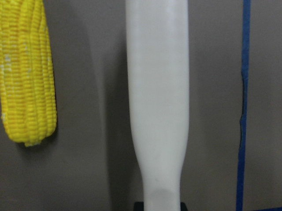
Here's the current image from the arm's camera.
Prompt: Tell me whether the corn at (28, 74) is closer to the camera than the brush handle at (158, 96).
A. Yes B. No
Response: B.

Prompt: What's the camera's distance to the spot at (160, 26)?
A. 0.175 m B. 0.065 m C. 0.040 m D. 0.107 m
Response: D.

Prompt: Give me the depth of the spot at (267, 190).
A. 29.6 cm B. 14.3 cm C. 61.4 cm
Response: A.

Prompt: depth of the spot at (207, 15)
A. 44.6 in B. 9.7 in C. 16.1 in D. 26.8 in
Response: B.

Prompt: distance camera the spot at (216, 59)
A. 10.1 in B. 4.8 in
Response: A.

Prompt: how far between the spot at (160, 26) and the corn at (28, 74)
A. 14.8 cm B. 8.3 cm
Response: A.

